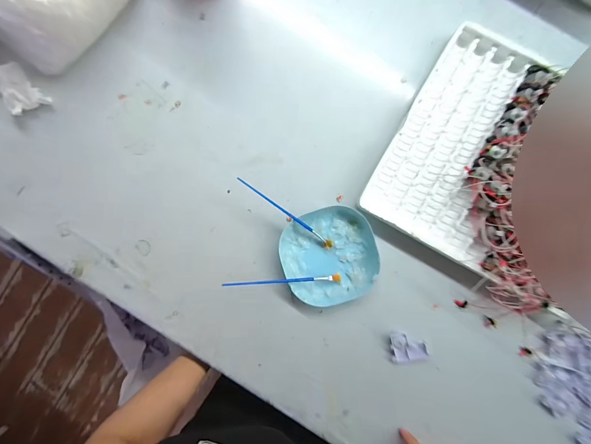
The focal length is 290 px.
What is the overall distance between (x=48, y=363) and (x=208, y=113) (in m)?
1.478

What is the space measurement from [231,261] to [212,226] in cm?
6.0

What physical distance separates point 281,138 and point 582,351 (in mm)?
515

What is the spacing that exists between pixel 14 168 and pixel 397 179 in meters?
0.592

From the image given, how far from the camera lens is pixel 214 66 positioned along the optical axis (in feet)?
1.436

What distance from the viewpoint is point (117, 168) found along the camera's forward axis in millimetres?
448

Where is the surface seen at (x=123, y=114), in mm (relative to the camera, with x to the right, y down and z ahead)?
(-268, -167, 450)

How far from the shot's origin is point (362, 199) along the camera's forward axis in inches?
15.47

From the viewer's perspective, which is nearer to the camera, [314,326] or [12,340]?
[314,326]

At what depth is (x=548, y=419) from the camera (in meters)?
0.405

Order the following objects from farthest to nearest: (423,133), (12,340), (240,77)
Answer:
(12,340), (240,77), (423,133)

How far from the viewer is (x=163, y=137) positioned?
446 millimetres

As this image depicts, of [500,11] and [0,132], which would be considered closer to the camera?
[500,11]

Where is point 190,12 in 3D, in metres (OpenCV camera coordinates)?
(-0.158, -0.316, 0.434)

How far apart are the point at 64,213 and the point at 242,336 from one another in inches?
13.36

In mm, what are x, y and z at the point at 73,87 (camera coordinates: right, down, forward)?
(-349, -211, 453)

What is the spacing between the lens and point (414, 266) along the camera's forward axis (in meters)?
0.413

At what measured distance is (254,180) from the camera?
43.3cm

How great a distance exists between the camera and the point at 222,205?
435 mm

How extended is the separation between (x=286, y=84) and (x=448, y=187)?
28.3cm

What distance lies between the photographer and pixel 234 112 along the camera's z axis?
1.438 feet

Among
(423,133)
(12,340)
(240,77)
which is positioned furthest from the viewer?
(12,340)
